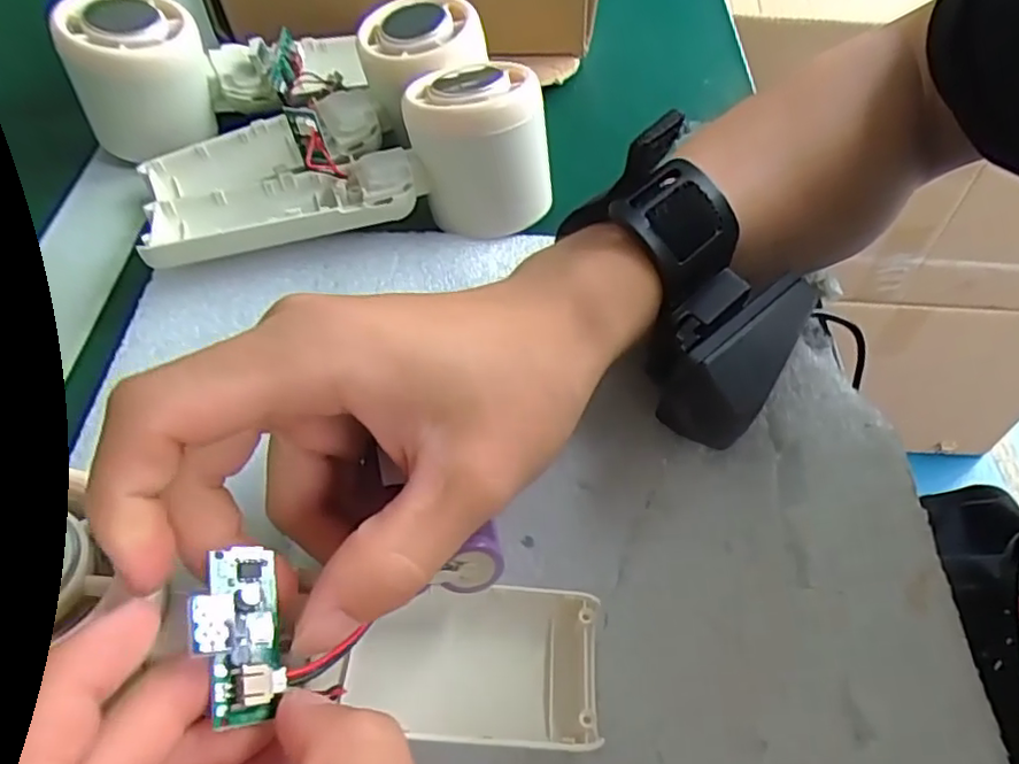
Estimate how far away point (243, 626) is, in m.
0.14
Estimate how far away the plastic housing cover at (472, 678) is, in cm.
18.7
